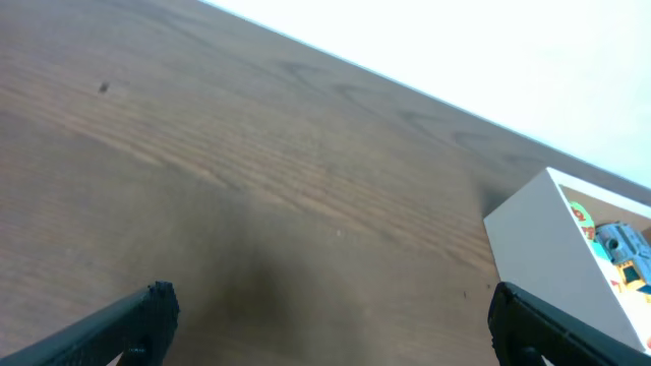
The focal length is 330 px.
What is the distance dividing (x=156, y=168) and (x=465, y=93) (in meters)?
0.51

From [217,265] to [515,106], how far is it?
569 mm

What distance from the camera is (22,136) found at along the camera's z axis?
27.4 centimetres

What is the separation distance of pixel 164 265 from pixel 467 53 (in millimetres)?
526

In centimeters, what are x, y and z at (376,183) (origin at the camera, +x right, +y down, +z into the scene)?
(5.9, 0.0, 39.5)

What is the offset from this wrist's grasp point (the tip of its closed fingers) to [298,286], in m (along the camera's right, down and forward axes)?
(-0.023, 0.052, 0.181)

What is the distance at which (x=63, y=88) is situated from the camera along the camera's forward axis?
321 millimetres

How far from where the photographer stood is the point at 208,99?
386mm

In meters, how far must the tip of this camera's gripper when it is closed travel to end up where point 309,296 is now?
0.19

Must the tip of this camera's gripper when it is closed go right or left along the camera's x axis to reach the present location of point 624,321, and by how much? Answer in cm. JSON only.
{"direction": "right", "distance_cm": 21.6}

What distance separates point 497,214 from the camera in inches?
15.65

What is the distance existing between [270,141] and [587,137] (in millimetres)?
601

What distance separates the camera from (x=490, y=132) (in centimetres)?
59.1

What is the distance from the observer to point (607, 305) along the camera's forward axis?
25.0 cm

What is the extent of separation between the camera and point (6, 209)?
0.768ft

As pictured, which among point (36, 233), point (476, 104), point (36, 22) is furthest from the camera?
point (476, 104)

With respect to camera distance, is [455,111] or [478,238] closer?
[478,238]

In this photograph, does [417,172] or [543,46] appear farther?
[543,46]

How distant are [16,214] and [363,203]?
294mm

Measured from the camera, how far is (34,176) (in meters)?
0.26

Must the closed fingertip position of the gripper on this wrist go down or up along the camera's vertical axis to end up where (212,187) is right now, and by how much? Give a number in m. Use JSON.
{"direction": "up", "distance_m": 0.030}

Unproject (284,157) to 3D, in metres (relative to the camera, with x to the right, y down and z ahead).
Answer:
(-0.048, -0.030, 0.368)

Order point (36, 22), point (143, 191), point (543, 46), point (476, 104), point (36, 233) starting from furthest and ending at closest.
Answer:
1. point (476, 104)
2. point (543, 46)
3. point (36, 22)
4. point (143, 191)
5. point (36, 233)

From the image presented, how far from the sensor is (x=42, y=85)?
31.4 cm

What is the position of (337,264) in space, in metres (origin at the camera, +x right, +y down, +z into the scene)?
(0.009, 0.074, 0.303)

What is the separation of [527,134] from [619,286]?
1.131 feet
